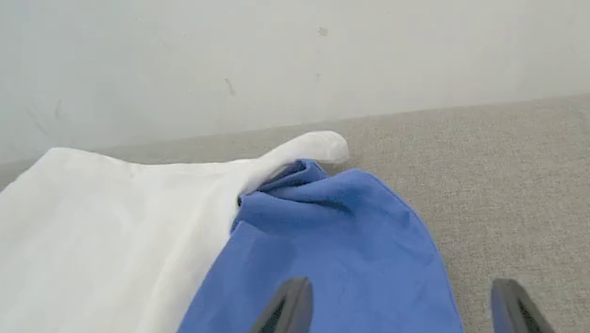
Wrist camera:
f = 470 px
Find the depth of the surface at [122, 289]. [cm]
27 cm
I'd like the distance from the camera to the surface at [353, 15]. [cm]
53 cm
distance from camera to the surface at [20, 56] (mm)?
646 mm
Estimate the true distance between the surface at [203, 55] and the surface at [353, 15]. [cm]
18 cm
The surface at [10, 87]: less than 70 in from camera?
yes
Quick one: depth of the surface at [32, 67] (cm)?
65 cm
